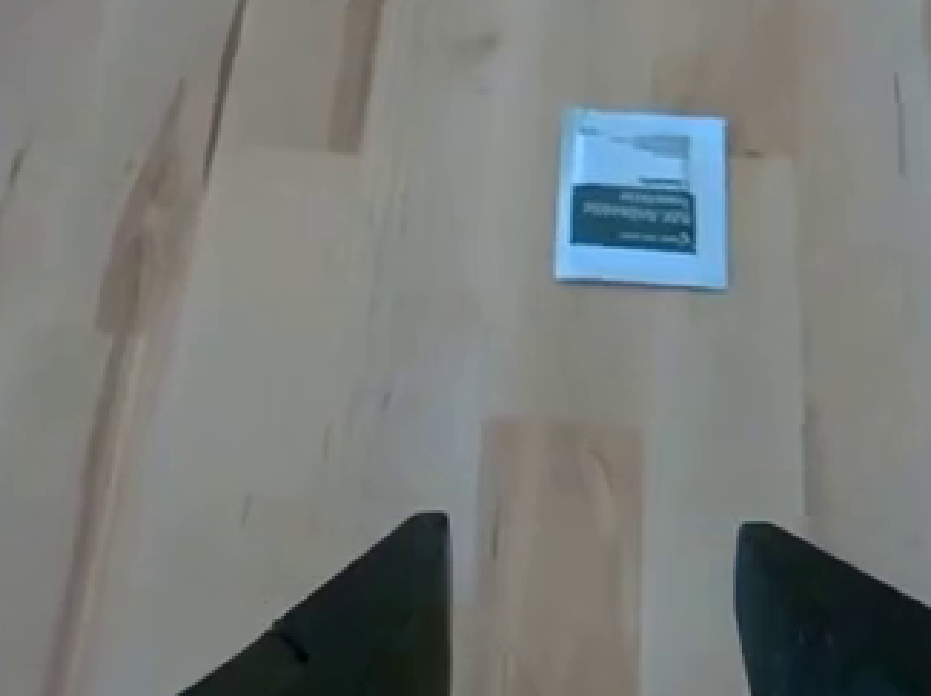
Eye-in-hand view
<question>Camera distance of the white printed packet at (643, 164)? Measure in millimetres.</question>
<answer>277 mm</answer>
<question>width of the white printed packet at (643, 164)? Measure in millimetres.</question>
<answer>49 mm</answer>
